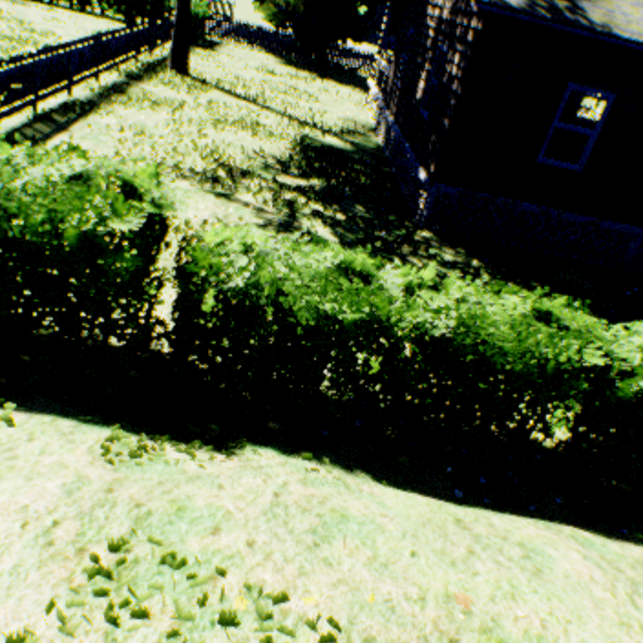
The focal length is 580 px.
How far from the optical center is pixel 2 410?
5.19 m

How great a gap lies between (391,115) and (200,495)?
676 inches

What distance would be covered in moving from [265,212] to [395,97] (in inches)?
360

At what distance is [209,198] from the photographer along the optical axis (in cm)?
1221

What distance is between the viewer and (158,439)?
5.31 m

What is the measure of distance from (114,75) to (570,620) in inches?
854

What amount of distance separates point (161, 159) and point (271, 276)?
30.3 feet

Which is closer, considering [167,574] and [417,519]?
[167,574]

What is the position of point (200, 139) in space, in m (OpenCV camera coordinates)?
(-3.19, -4.70, 15.58)

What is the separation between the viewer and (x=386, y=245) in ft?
39.6

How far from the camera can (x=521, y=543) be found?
4.44m

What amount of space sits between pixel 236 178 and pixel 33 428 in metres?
9.79

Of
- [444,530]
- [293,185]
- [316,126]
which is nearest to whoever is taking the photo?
[444,530]

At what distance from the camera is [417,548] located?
13.3 feet

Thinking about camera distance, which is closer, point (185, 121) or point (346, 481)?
point (346, 481)

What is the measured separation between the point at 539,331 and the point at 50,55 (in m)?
14.5

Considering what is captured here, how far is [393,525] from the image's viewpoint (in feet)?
14.3

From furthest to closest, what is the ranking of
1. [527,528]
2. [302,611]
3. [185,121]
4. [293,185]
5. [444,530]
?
[185,121], [293,185], [527,528], [444,530], [302,611]

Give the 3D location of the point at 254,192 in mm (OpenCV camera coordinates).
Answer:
(-1469, -2779, 12980)

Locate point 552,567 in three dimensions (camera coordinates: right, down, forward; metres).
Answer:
(1.65, 1.77, 4.11)

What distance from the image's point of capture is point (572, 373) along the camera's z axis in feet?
19.3

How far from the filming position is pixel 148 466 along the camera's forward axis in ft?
15.2

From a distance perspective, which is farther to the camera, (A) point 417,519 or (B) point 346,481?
(B) point 346,481
